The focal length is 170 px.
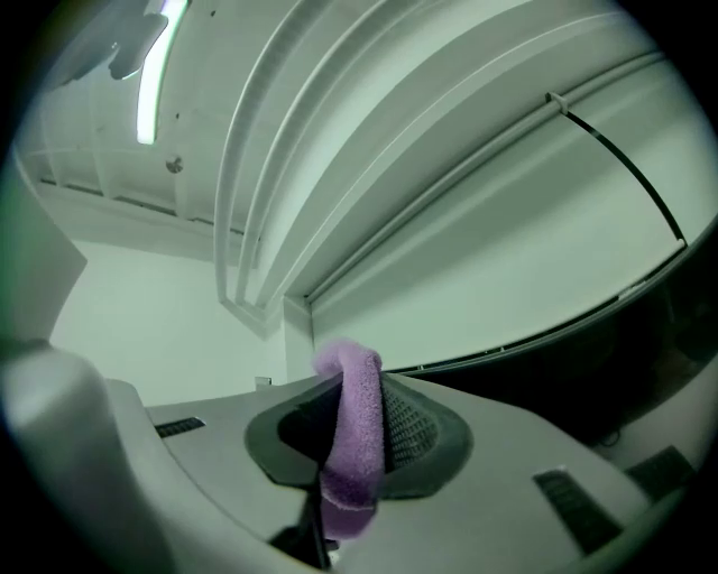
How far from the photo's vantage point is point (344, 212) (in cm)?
71.5

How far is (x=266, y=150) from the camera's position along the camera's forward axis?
1461 mm

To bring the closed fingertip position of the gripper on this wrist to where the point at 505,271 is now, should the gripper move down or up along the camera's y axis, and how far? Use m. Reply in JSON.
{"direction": "up", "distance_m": 0.104}

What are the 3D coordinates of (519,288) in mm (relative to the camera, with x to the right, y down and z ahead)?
(449, -1, 377)

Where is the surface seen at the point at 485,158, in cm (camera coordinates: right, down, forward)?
(45.7, -48.0, 45.0)

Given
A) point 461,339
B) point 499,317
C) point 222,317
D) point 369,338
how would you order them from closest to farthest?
point 499,317, point 461,339, point 369,338, point 222,317

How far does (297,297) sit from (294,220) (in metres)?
0.655

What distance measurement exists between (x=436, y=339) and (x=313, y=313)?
101.0 centimetres

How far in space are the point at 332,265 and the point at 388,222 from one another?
1.465ft

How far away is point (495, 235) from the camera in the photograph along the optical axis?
1.450ft

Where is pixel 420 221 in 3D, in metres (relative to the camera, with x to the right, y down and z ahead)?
(0.253, -0.288, 0.675)

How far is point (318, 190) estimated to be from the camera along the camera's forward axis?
791 millimetres

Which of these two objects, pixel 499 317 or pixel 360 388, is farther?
pixel 499 317

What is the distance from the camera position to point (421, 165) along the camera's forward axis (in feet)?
1.741

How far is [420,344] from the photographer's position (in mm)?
603

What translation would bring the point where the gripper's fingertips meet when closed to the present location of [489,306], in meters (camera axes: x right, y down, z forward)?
(0.393, 0.000, 0.331)

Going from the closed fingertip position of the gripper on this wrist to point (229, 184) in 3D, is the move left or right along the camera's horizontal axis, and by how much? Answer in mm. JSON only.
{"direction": "left", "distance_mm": 646}

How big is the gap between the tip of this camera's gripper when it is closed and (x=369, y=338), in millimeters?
734

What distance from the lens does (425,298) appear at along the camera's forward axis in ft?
2.016

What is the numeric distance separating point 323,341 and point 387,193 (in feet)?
3.262

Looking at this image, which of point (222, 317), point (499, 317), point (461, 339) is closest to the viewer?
point (499, 317)

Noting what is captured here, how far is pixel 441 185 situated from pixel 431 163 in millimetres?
95

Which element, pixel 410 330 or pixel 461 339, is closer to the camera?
pixel 461 339

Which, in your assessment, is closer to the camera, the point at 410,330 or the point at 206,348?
the point at 410,330

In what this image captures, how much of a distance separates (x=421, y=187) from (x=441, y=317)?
0.524 meters

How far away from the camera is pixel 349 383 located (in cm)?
9.7

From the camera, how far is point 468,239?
51.1cm
